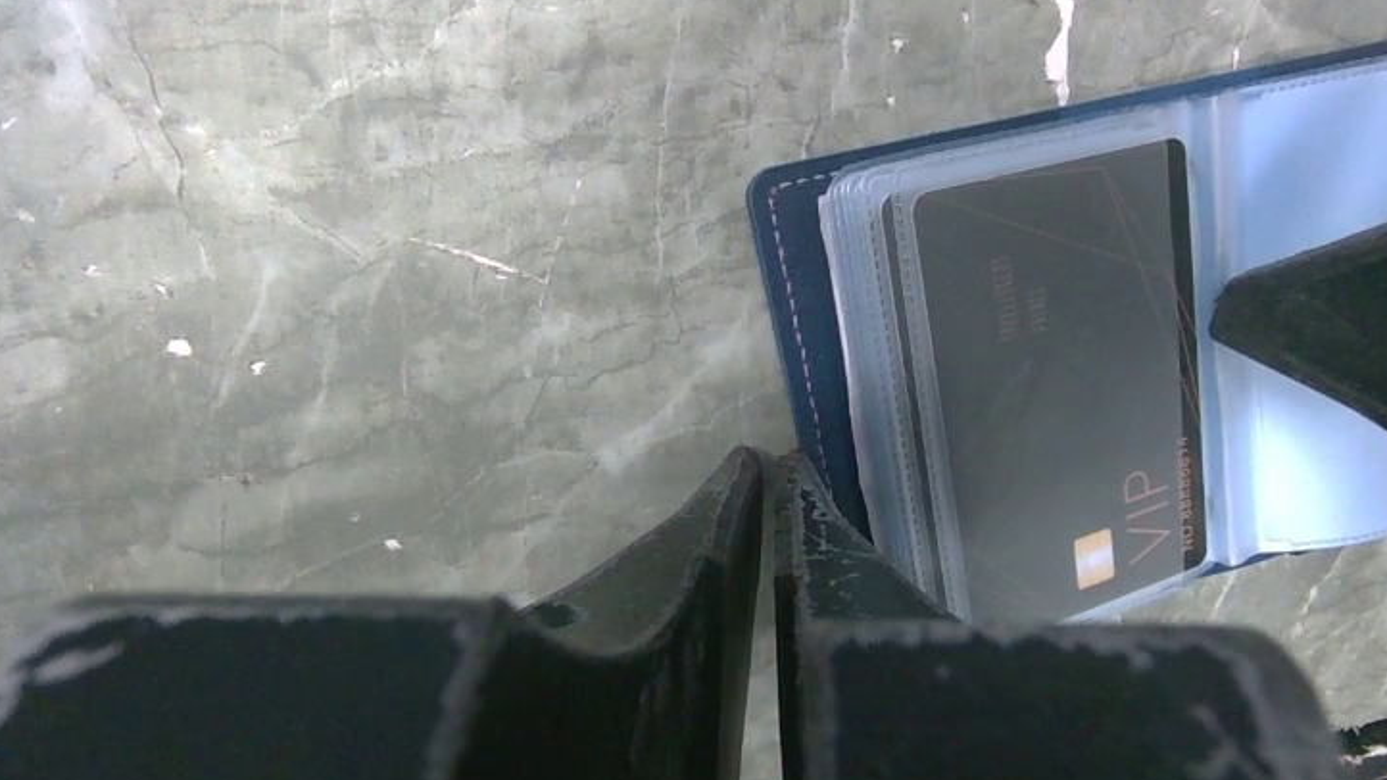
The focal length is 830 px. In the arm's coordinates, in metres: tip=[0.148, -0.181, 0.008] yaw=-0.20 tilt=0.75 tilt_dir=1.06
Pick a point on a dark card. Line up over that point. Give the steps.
Dark card: pixel (1055, 256)
Spot straight below the gripper: (761, 457)
Error right in the image ~ 0.052 m
Error up in the image ~ 0.037 m
Image right, in the arm's axes = (cos(yaw), sin(yaw)) = (cos(-0.20), sin(-0.20)) = (0.980, -0.199)
Image up, in the arm's axes = (-sin(yaw), cos(yaw)) = (0.199, 0.980)
Move = error right * image right + error up * image up = 0.052 * (0.980, -0.199) + 0.037 * (0.199, 0.980) = (0.058, 0.026) m
Target = tip + move = (0.148, -0.181) + (0.058, 0.026) = (0.206, -0.155) m
Distance to move = sqrt(0.058**2 + 0.026**2) = 0.064 m
Lined up before moving (within 0.02 m)? 0.064 >= 0.02, so no
